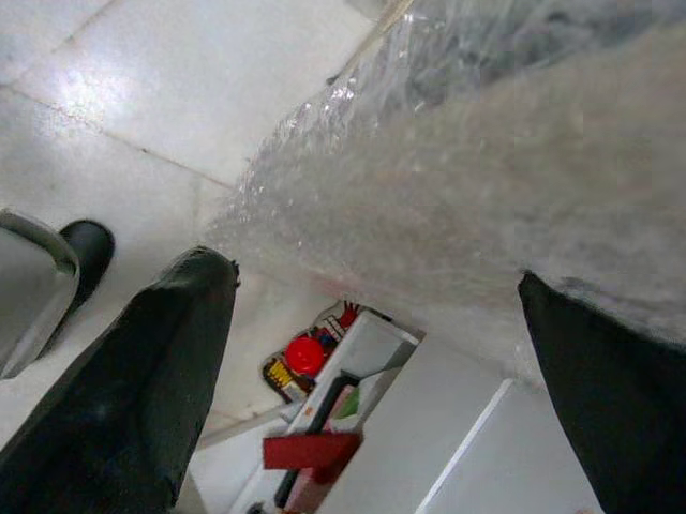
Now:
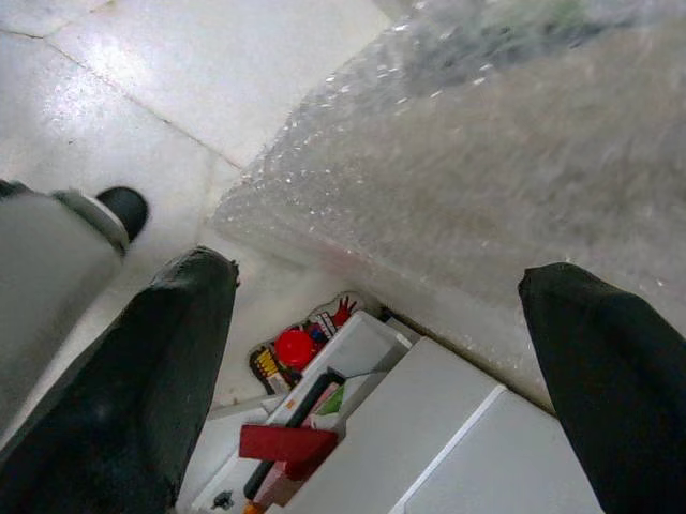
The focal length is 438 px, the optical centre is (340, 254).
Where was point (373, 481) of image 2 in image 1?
[392, 488]
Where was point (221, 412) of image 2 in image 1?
[242, 427]
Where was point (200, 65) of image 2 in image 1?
[170, 88]
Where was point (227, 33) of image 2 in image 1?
[192, 51]
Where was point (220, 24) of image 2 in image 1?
[183, 42]
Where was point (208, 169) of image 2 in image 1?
[194, 191]
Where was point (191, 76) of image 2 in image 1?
[162, 101]
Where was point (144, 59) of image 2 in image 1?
[112, 91]
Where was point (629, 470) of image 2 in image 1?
on the gripper
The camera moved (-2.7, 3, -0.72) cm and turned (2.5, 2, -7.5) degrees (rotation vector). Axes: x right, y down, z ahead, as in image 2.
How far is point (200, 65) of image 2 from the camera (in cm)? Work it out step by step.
Same point in image 1: (170, 88)
Lens distortion: small
Without the rotation = (170, 88) rotated by (-2.5, -2, 7.5) degrees = (177, 86)
Parallax in x = 177 - 200 = -23 px
Pixels from centre = 177 - 340 = -163 px
Depth = (focal length * move right - pixels from centre * move ahead) / parallax = (438 * (-2.7) - (-163) * (-0.72)) / (-23) = (-1182.6 - 117.36) / (-23) = -1299.96 / (-23) = 56.5 cm
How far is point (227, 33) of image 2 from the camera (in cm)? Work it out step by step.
Same point in image 1: (192, 51)
Lens distortion: small
Without the rotation = (192, 51) rotated by (-2.5, -2, 7.5) degrees = (204, 53)
Parallax in x = 204 - 227 = -23 px
Pixels from centre = 204 - 340 = -136 px
Depth = (focal length * move right - pixels from centre * move ahead) / parallax = (438 * (-2.7) - (-136) * (-0.72)) / (-23) = (-1182.6 - 97.92) / (-23) = -1280.52 / (-23) = 55.7 cm
